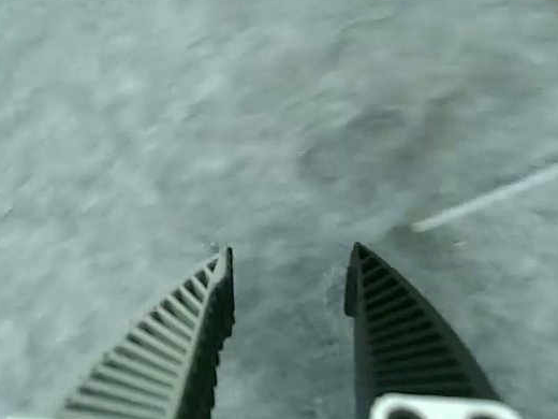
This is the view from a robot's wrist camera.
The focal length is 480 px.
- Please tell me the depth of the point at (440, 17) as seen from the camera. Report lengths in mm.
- 167 mm
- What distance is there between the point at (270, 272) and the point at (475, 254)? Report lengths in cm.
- 6.2 cm
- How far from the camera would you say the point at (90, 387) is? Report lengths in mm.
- 85 mm
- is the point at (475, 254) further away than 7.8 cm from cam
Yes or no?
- yes
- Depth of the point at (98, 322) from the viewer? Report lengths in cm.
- 14.6 cm
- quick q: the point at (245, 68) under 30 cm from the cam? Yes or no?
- yes
